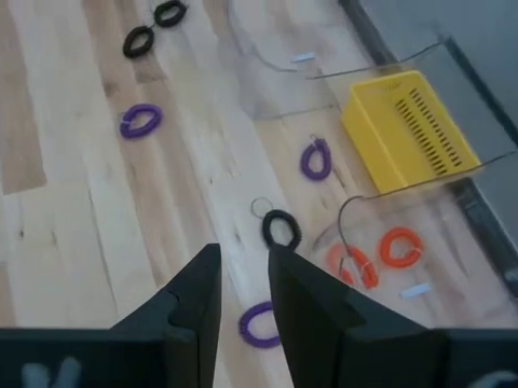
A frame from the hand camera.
Query: gripper needs to line up with the orange keychain at x=403, y=262. which way should it move sideways, left or right?
Result: right
Query: which way does the orange keychain at x=403, y=262 need to move to get to the purple keychain at x=130, y=133? left or right?
Result: left
Query: I need the image direction: is the purple keychain at x=130, y=133 up or down from the orange keychain at x=403, y=262 in this shot?
Result: up
